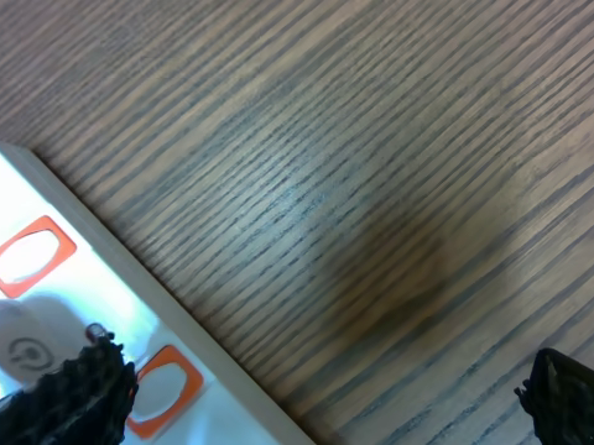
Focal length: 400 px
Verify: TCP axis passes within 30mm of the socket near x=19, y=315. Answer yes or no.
No.
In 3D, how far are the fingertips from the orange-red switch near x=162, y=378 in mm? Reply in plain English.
Right now, the orange-red switch near x=162, y=378 is 53mm from the gripper tips.
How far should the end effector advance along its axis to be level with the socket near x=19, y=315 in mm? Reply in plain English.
Counting only the direction the gripper points, the socket near x=19, y=315 is ahead of the jaw tips by 6mm.
